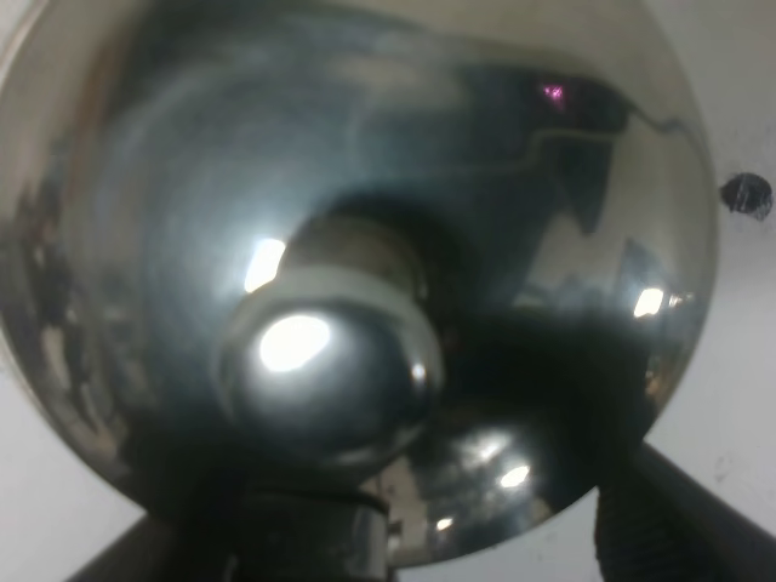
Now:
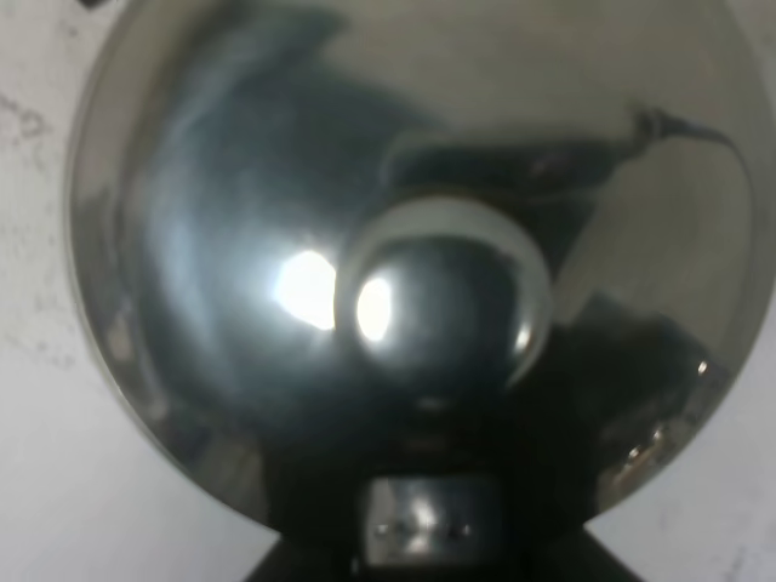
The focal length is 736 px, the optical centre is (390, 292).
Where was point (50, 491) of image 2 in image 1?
[21, 518]
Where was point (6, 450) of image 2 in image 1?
out of view
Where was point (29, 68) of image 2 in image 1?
out of view
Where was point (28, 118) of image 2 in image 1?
out of view
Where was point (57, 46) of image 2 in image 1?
out of view
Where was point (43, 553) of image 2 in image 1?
out of view
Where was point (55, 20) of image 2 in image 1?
out of view
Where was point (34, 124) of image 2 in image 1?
out of view
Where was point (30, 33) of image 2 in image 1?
out of view
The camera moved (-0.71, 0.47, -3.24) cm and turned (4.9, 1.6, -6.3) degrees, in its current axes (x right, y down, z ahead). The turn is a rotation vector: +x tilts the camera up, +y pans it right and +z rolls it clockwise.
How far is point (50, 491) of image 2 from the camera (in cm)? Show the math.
Same point in image 1: (21, 518)
Lens distortion: small
Corrected for the turn = (21, 518) rotated by (-4.9, -1.6, 6.3) degrees = (-43, 547)
Disparity in x = -43 - 50 = -93 px
Pixels from centre = -43 - 390 = -433 px
Depth = (focal length * move right - pixels from centre * move ahead) / disparity = (736 * (-0.71) - (-433) * (-3.24)) / (-93) = (-522.56 - 1402.92) / (-93) = -1925.48 / (-93) = 20.7 cm
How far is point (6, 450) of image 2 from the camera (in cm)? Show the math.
Same point in image 1: out of view, so can't triangulate
Estimated depth ~ 20.4 cm
